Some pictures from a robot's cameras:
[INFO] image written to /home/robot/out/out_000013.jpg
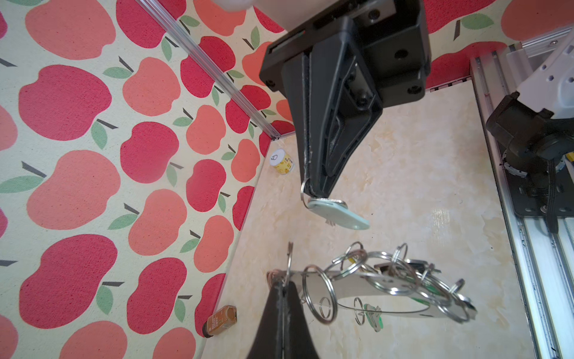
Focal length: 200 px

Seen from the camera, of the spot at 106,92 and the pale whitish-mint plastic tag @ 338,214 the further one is the spot at 106,92.
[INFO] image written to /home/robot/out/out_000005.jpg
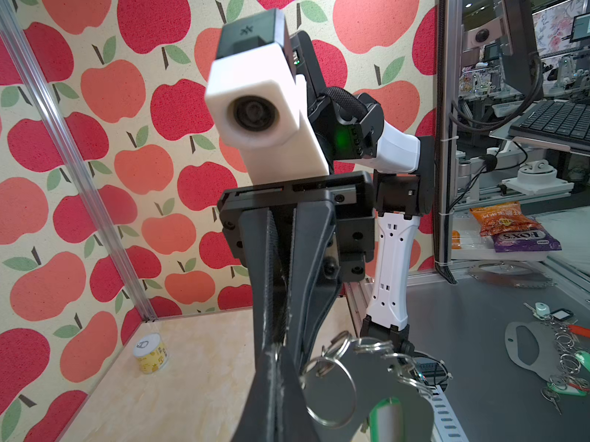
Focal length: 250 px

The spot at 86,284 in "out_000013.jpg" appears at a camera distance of 48 cm.
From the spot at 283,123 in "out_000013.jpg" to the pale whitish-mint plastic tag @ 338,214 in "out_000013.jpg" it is 86 cm.
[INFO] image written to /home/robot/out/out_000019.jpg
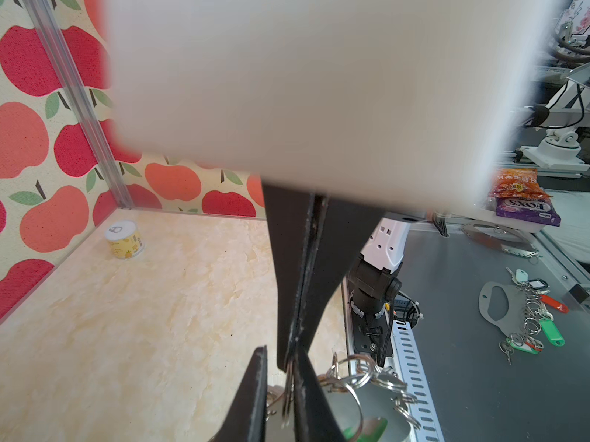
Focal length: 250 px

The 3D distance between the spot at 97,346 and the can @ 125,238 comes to 23 cm.
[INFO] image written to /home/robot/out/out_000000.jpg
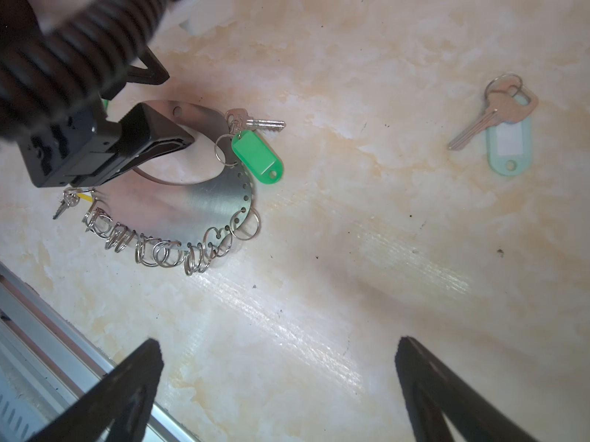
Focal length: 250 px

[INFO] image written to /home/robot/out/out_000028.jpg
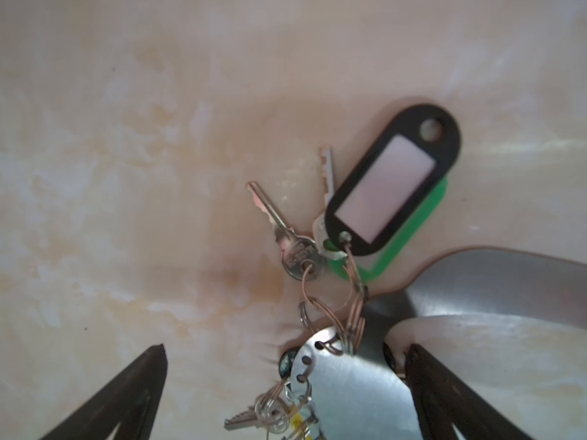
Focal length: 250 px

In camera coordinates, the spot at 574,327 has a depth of 9 cm.
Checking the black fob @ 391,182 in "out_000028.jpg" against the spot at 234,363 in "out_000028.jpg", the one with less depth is the black fob @ 391,182 in "out_000028.jpg".
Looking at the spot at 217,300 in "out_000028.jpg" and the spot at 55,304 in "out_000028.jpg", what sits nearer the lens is the spot at 217,300 in "out_000028.jpg".
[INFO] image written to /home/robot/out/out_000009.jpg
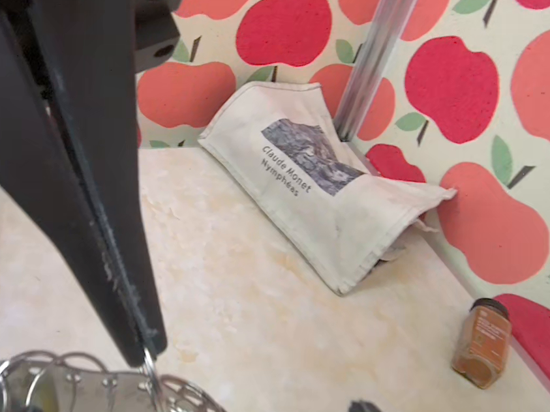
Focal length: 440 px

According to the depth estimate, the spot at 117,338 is 10 cm from the camera.
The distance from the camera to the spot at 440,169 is 79 cm.
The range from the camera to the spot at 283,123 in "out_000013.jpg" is 95 cm.
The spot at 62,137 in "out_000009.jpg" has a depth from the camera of 9 cm.
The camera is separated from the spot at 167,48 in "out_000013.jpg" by 68 cm.
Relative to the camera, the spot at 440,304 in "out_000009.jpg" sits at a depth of 68 cm.
